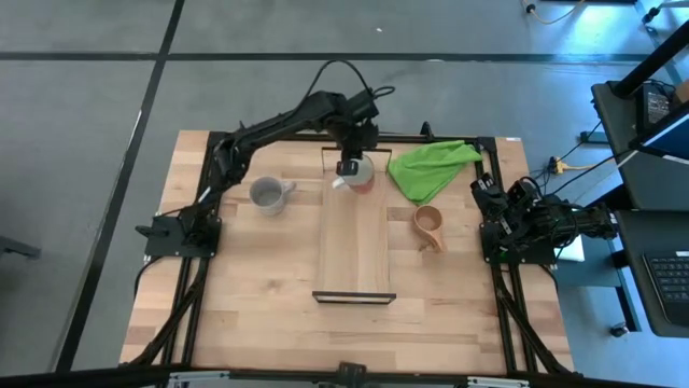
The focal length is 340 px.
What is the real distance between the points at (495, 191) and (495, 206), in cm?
4.3
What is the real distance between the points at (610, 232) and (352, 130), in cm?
72.8
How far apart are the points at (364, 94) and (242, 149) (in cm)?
29.3
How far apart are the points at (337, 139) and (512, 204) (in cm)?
43.3
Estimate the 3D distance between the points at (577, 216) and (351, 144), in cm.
60.5
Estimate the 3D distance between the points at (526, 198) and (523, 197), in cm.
0.7
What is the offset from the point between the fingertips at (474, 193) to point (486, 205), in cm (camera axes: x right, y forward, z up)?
3.0, 1.0, -2.6
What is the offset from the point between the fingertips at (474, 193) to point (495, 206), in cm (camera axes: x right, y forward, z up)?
5.0, 0.6, -2.9
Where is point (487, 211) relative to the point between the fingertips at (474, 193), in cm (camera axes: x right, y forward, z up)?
3.6, 1.9, -4.1
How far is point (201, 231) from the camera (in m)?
0.944
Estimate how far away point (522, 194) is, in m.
0.756
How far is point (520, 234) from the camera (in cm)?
71.9
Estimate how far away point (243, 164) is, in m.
0.753
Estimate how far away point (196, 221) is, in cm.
90.4
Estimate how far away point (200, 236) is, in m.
0.951
